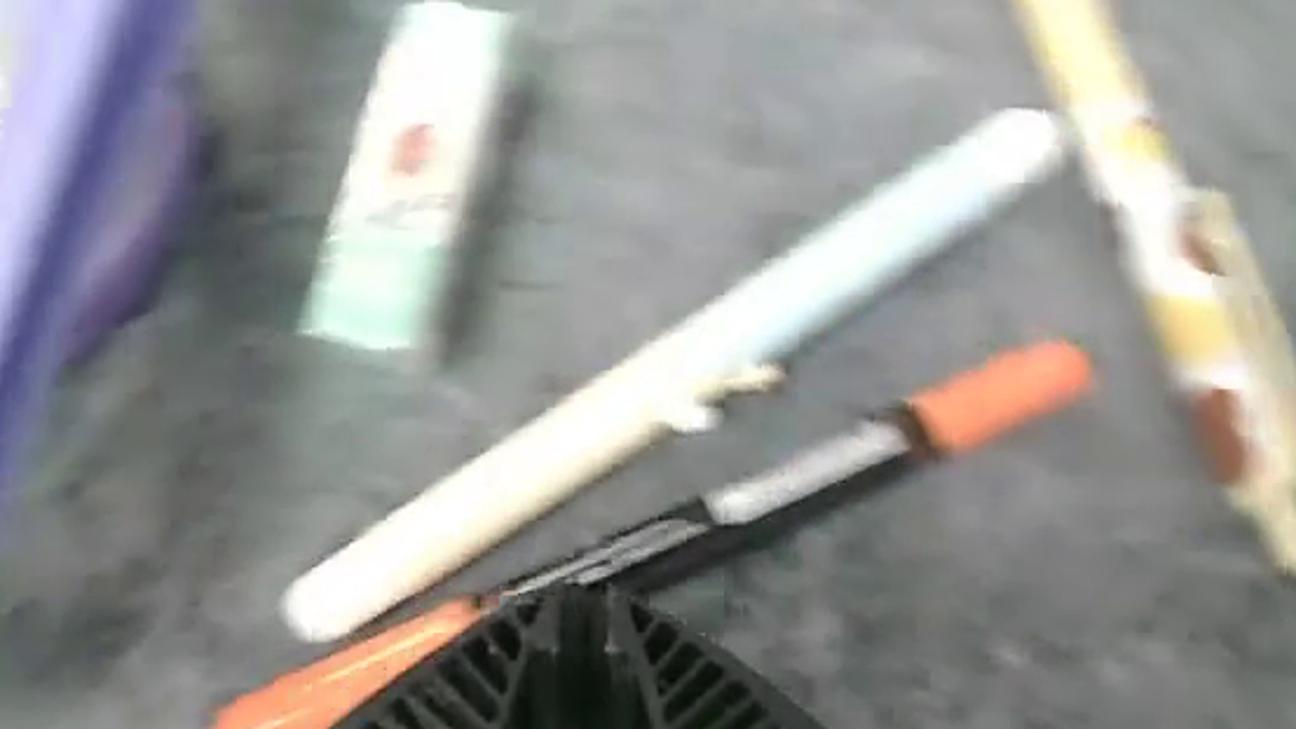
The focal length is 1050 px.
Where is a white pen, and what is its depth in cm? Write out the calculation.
Location: (673, 385)
Opposite edges: (303, 636), (1060, 128)
Size in pixels = √((1060 − 303)² + (636 − 128)²) = 912 px
True size ≈ 14.4 cm
Depth = focal length × true size / size in pixels = 1050 × 14.4 / 912 = 16.6 cm
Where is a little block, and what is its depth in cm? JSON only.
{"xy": [404, 174], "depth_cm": 16.5}
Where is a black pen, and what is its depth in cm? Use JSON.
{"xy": [802, 477], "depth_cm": 15.8}
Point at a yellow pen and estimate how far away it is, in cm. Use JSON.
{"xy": [1142, 212], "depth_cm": 16.6}
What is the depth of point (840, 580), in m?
0.162
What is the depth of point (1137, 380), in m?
0.167
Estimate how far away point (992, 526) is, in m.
0.163
